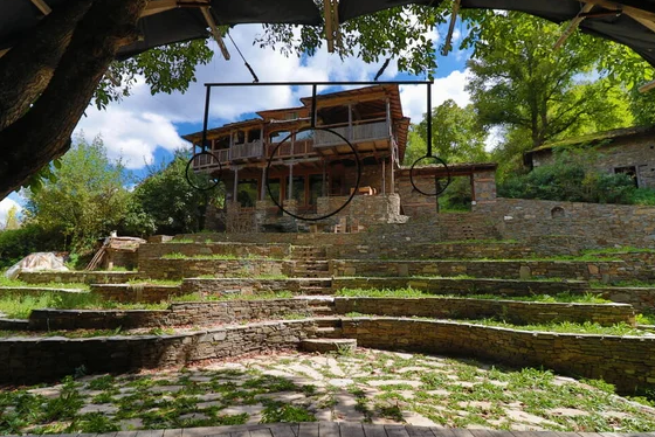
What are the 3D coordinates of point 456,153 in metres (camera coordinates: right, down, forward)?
(9.86, -4.96, 25.91)

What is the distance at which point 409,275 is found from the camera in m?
9.37

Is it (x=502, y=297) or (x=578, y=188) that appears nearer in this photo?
(x=502, y=297)

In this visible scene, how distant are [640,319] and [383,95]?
39.8ft

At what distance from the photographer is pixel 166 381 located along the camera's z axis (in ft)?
14.9

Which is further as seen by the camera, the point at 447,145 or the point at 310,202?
the point at 447,145

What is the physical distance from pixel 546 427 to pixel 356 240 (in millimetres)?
8727

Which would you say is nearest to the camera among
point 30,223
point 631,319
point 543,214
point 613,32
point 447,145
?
point 613,32

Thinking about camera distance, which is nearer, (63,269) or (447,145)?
(63,269)

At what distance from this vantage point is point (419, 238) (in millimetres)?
12490

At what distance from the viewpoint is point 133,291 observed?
7.66 metres

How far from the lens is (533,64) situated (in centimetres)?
2092

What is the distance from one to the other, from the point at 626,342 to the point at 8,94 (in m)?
7.38

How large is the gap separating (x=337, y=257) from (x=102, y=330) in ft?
23.0

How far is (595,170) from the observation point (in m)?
15.6

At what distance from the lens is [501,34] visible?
398 cm

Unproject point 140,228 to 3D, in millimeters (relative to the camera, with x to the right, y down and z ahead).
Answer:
(-9464, 505, 16914)

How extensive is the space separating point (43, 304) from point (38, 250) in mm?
11016

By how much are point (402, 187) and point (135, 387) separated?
15.9 meters

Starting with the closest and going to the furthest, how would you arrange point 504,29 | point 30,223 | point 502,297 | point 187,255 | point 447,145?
point 504,29 → point 502,297 → point 187,255 → point 30,223 → point 447,145

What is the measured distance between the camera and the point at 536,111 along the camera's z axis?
69.6ft

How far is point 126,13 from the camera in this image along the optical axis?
193 centimetres

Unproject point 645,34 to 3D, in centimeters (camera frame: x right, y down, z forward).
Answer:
(222, -129, 239)
